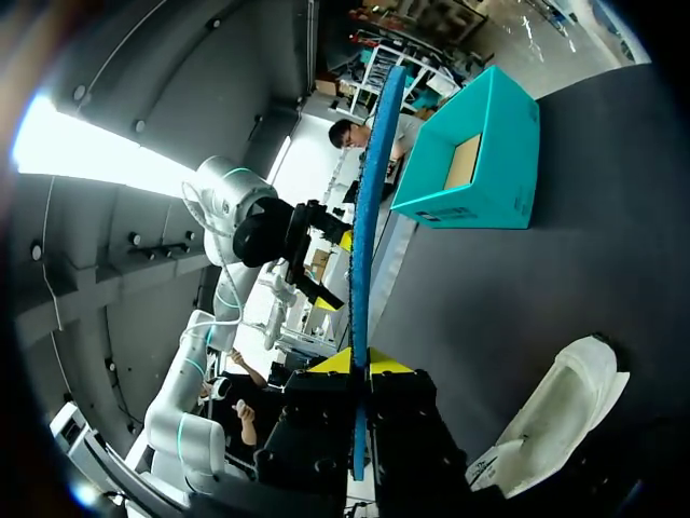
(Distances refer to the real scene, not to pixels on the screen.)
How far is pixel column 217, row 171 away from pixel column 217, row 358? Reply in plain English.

Straight-line distance, pixel column 217, row 171 to pixel column 217, row 358: 544.7 cm.

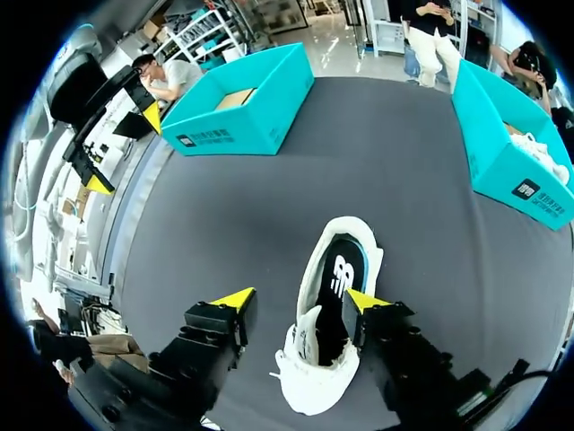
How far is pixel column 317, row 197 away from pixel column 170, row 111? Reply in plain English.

Straight-line distance, pixel column 317, row 197 to pixel column 170, row 111: 52.0 cm.

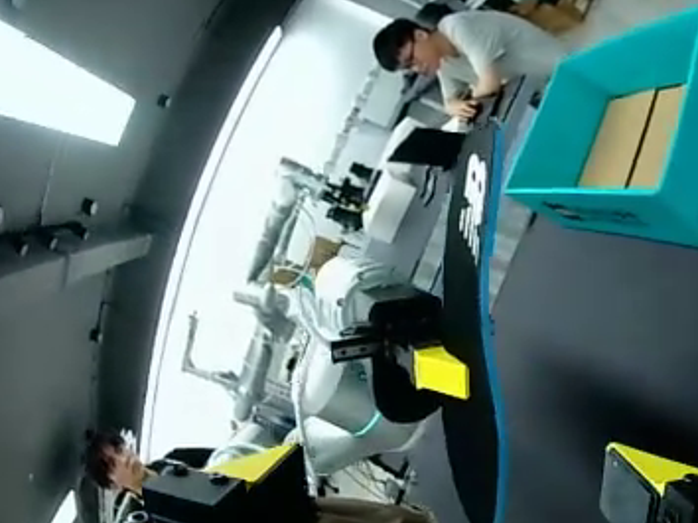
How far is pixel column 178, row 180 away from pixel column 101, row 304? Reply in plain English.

Straight-line distance, pixel column 178, row 180 to pixel column 101, row 304: 180.5 cm.

